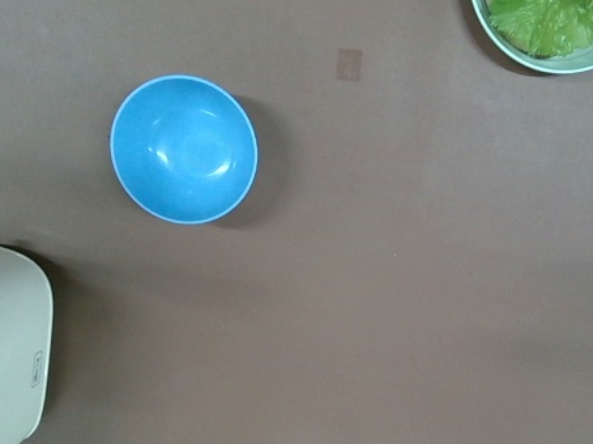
The blue bowl at column 183, row 142 — how wide is it in reality, in centimeters? Roughly is fine. Use a full sentence.
For the blue bowl at column 183, row 142, the width is 13 cm.
Guess how far the blue bowl at column 183, row 142 is from the lens. Use centimeters. Roughly is fine. Use a full sentence.
The blue bowl at column 183, row 142 sits 51 cm from the camera.
